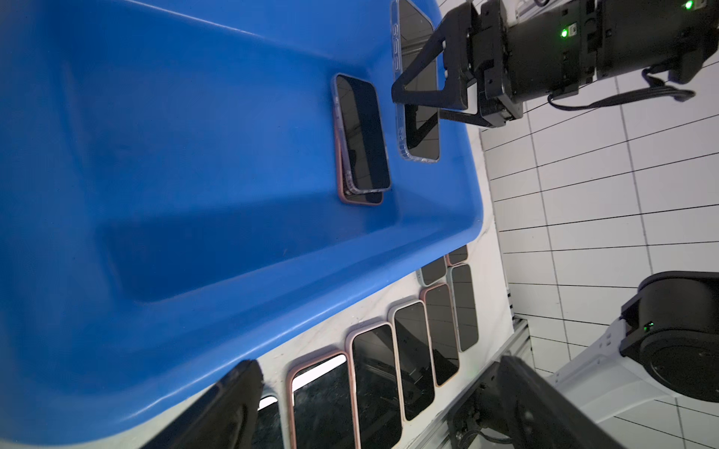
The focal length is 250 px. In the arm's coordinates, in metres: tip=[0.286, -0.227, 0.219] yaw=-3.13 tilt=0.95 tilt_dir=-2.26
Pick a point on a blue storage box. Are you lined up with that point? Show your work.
Blue storage box: at (183, 242)
Spot straight below the gripper: (278, 333)
Error right in the image ≈ -0.043 m
Error up in the image ≈ 0.062 m
Image right, in the arm's axes = (cos(yaw), sin(yaw)) = (cos(-3.13), sin(-3.13)) = (-1.000, -0.012)
Image up, in the arm's axes = (-sin(yaw), cos(yaw)) = (0.012, -1.000)
Move = error right × image right + error up × image up = -0.043 × (-1.000, -0.012) + 0.062 × (0.012, -1.000) = (0.044, -0.061) m
Goal = tip + move = (0.286, -0.227) + (0.044, -0.061) = (0.330, -0.288) m
Distance to move = √(0.044² + (-0.061)²) = 0.075 m
Lined up (within 0.02 m)? 0.075 ≥ 0.02, so no
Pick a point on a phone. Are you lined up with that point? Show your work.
Phone: at (358, 122)
Spot straight below the gripper: (278, 333)
Error right in the image ≈ 0.126 m
Error up in the image ≈ 0.226 m
Image right, in the arm's axes = (cos(yaw), sin(yaw)) = (cos(-3.13), sin(-3.13)) = (-1.000, -0.012)
Image up, in the arm's axes = (-sin(yaw), cos(yaw)) = (0.012, -1.000)
Move = error right × image right + error up × image up = 0.126 × (-1.000, -0.012) + 0.226 × (0.012, -1.000) = (-0.123, -0.228) m
Goal = tip + move = (0.286, -0.227) + (-0.123, -0.228) = (0.163, -0.455) m
Distance to move = √((-0.123)² + (-0.228)²) = 0.259 m
Lined up (within 0.02 m)? 0.259 ≥ 0.02, so no
